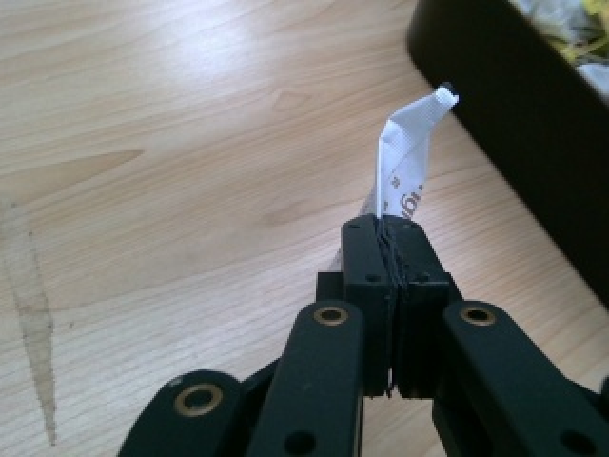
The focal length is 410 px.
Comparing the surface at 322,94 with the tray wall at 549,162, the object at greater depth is the surface at 322,94.
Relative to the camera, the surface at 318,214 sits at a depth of 18.0 cm.
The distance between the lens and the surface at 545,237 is 18.5 cm.
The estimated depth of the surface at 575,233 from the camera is 17.2 cm.
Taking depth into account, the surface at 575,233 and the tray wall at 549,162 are 3.3 cm apart.
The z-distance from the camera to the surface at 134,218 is 17.1 cm.
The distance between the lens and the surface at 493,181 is 19.7 cm.
